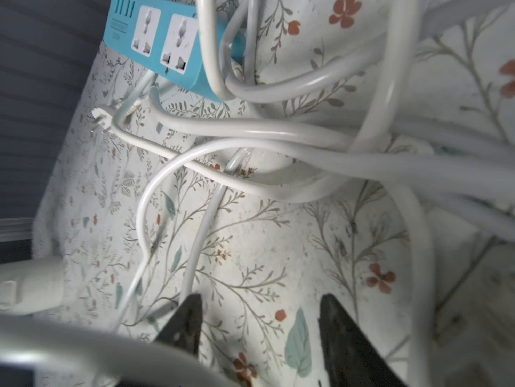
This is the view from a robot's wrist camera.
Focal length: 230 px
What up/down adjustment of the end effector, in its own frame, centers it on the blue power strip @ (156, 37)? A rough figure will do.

up: 95 mm

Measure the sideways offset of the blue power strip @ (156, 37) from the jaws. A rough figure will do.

left: 83 mm

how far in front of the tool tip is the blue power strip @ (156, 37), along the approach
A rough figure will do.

141 mm

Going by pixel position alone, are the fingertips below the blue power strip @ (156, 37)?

yes

